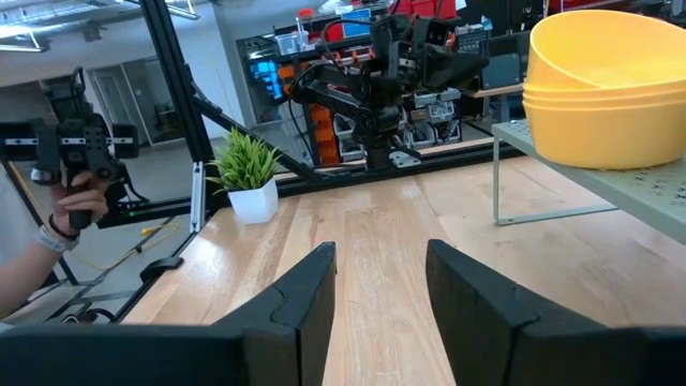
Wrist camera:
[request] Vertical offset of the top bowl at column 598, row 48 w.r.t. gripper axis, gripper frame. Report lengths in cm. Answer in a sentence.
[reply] Measured in the wrist cam image, the top bowl at column 598, row 48's vertical distance from the end effector's aim line is 6.8 cm up.
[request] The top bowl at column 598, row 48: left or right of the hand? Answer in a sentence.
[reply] The side of the gripper that the top bowl at column 598, row 48 is on is the right.
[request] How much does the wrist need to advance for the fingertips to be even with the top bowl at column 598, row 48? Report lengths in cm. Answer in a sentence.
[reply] The along-axis distance from the fingertips to the top bowl at column 598, row 48 works out to 20.6 cm.
